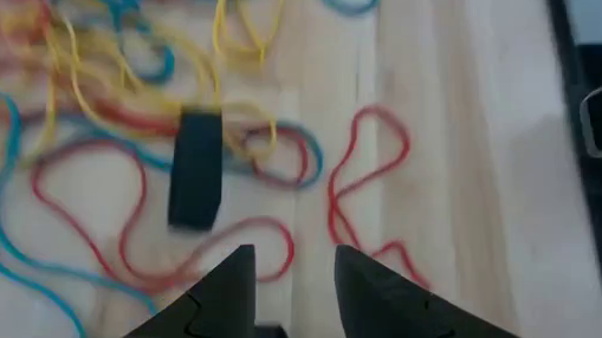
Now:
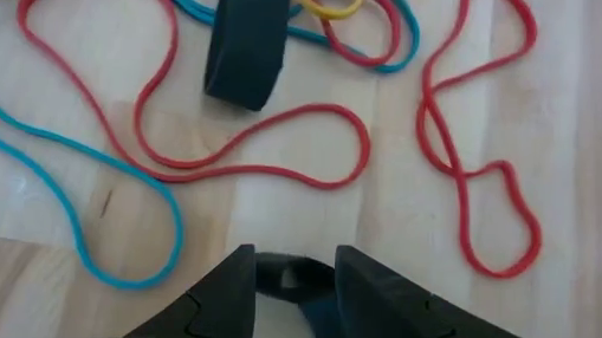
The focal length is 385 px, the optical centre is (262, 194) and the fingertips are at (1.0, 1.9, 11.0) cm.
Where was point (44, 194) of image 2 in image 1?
[57, 313]
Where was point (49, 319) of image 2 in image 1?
out of view
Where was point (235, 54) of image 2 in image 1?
[189, 189]
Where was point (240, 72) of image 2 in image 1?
[193, 201]
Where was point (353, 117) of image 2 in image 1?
[280, 224]
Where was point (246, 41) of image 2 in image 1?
[195, 178]
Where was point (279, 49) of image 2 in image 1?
[219, 181]
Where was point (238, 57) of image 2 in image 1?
[191, 190]
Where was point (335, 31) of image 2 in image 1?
[259, 163]
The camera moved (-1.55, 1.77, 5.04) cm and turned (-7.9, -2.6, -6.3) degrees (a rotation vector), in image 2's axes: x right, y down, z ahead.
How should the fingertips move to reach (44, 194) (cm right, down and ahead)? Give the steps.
Same point in image 1: (57, 313)
Lens distortion: small
With the camera's turn undone = (57, 313) rotated by (7.9, 2.6, 6.3) degrees = (76, 234)
Shift in y = 234 - 194 = 40 px
Pixels from centre = 234 - 194 = 40 px
Depth = (focal length * move down - pixels from centre * move ahead) / shift = (385 * 1.77 - 40 * 5.04) / 40 = (681.45 - 201.6) / 40 = 479.85 / 40 = 12.0 cm
Right of the camera = (x - centre x) * depth / focal length = (44 - 262) * 12.0 / 385 = -6.8 cm
Down from the camera = (y - centre y) * depth / focal length = (194 - 194) * 12.0 / 385 = 0.0 cm
From the fingertips = (right, down, depth) - fingertips = (-6.8, 0.0, 12.0) - (1.0, 1.9, 11.0) = (-7.8, -1.9, 1.0) cm
Between the fingers? no
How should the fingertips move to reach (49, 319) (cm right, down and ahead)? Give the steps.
Same point in image 1: out of view, so can't triangulate
Estimated depth: about 11.0 cm
Right of the camera = (x - centre x) * depth / focal length = (49 - 262) * 11.0 / 385 = -6.1 cm
Down from the camera = (y - centre y) * depth / focal length = (319 - 194) * 11.0 / 385 = 3.6 cm
From the fingertips = (right, down, depth) - fingertips = (-6.1, 3.6, 11.0) - (1.0, 1.9, 11.0) = (-7.1, 1.7, 0.0) cm
Between the fingers? no
